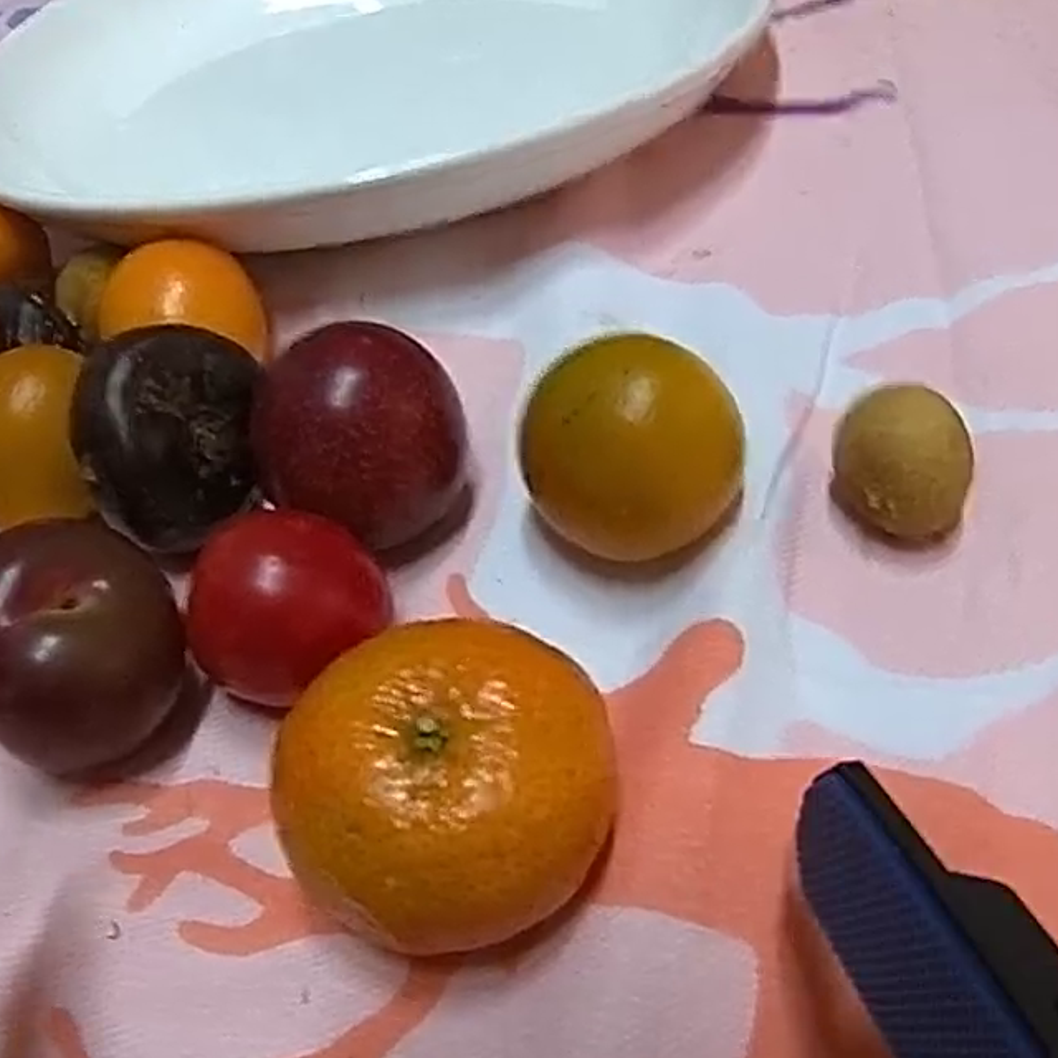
**If the wrist camera were aimed at the small tan fruit at <905, 463>, which way should it pan to aim at the mandarin at <442, 786>, left or right?
1) right 2) left**
2)

**If the picture stays fixed, which way must the frame move to put the empty white oval dish at <364, 71> in the centre, right or left?
1) right 2) left**
2)

**Would the small tan fruit at <905, 463> be right of centre in a horizontally flipped copy of this image?
1) yes 2) no**
2)

